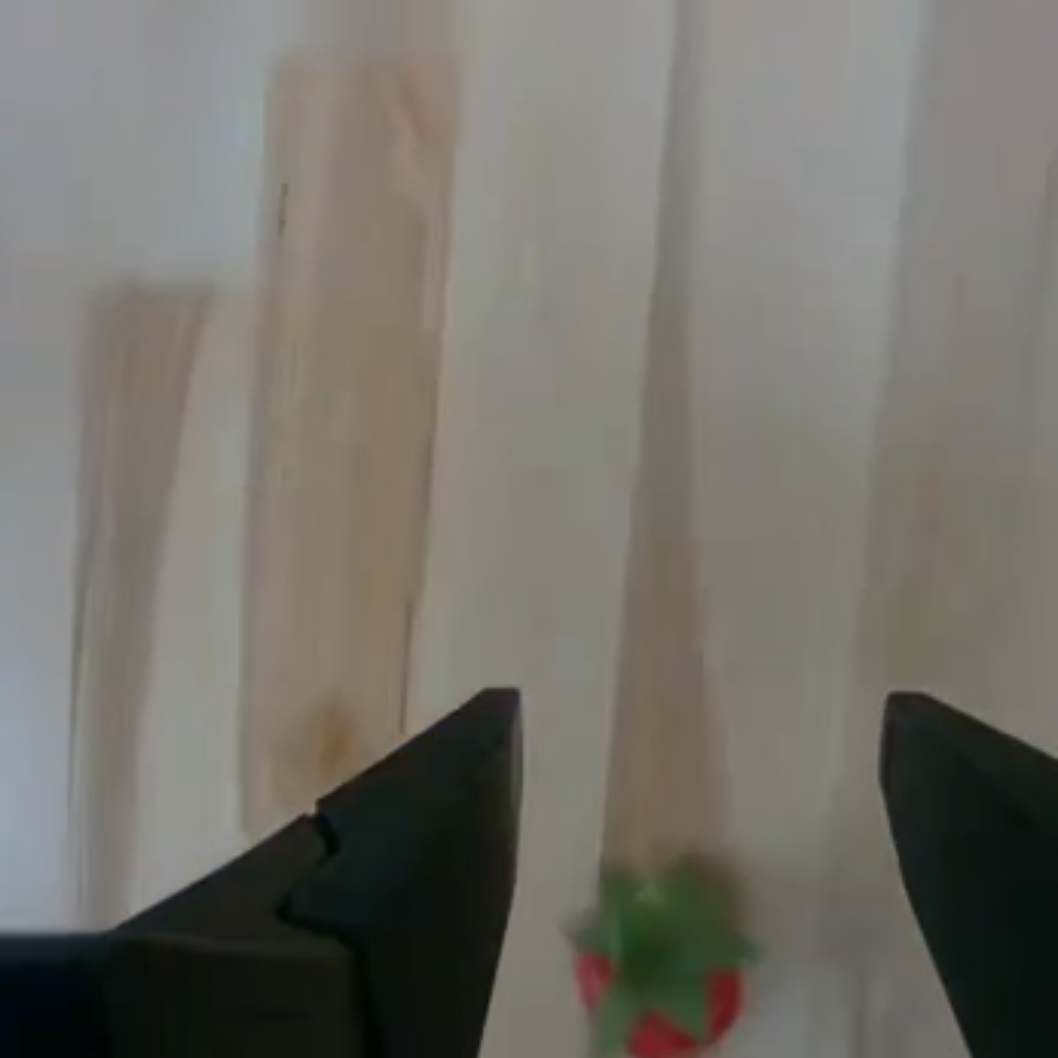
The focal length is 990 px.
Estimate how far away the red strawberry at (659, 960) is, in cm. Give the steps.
True size ≈ 3.9 cm
Opposite edges: (576, 970), (752, 950)
Apparent size = √((752 - 576)² + (970 - 950)²) = 177 px
Depth = focal length · true size / apparent size = 990 · 3.9 / 177 = 21.8 cm
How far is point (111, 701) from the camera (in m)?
0.230
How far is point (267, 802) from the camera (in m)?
0.226
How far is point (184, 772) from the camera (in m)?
0.228
